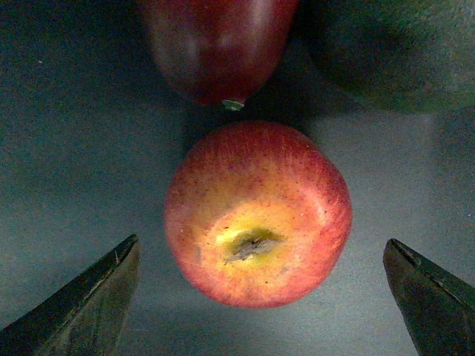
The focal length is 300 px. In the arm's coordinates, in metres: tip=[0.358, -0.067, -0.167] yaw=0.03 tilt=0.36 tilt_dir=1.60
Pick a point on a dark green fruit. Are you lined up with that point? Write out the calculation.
Dark green fruit: at (393, 52)
Spot straight below the gripper: (260, 244)
Error right in the image ≈ 0.041 m
Error up in the image ≈ 0.065 m
Image right, in the arm's axes = (cos(yaw), sin(yaw)) = (cos(0.03), sin(0.03)) = (1.000, 0.030)
Image up, in the arm's axes = (-sin(yaw), cos(yaw)) = (-0.030, 1.000)
Move = error right · image right + error up · image up = 0.041 · (1.000, 0.030) + 0.065 · (-0.030, 1.000) = (0.039, 0.066) m
Goal = tip + move = (0.358, -0.067) + (0.039, 0.066) = (0.397, -0.001) m
Length of the move = √(0.039² + 0.066²) = 0.077 m
Lined up (within 0.02 m)? 0.077 ≥ 0.02, so no
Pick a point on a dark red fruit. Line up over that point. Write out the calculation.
Dark red fruit: at (216, 47)
Spot straight below the gripper: (260, 244)
Error right in the image ≈ -0.017 m
Error up in the image ≈ 0.067 m
Image right, in the arm's axes = (cos(yaw), sin(yaw)) = (cos(0.03), sin(0.03)) = (1.000, 0.030)
Image up, in the arm's axes = (-sin(yaw), cos(yaw)) = (-0.030, 1.000)
Move = error right · image right + error up · image up = -0.017 · (1.000, 0.030) + 0.067 · (-0.030, 1.000) = (-0.019, 0.066) m
Goal = tip + move = (0.358, -0.067) + (-0.019, 0.066) = (0.339, -0.001) m
Length of the move = √((-0.019)² + 0.066²) = 0.069 m
Lined up to begin with (within 0.02 m)? 0.069 ≥ 0.02, so no
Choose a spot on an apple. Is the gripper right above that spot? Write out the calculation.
Apple: at (258, 215)
Spot straight below the gripper: (260, 244)
Error right in the image ≈ -0.002 m
Error up in the image ≈ 0.010 m
Image right, in the arm's axes = (cos(yaw), sin(yaw)) = (cos(0.03), sin(0.03)) = (1.000, 0.030)
Image up, in the arm's axes = (-sin(yaw), cos(yaw)) = (-0.030, 1.000)
Move = error right · image right + error up · image up = -0.002 · (1.000, 0.030) + 0.010 · (-0.030, 1.000) = (-0.002, 0.010) m
Goal = tip + move = (0.358, -0.067) + (-0.002, 0.010) = (0.356, -0.057) m
Length of the move = √((-0.002)² + 0.010²) = 0.010 m
Lined up (within 0.02 m)? 0.010 < 0.02, so yes
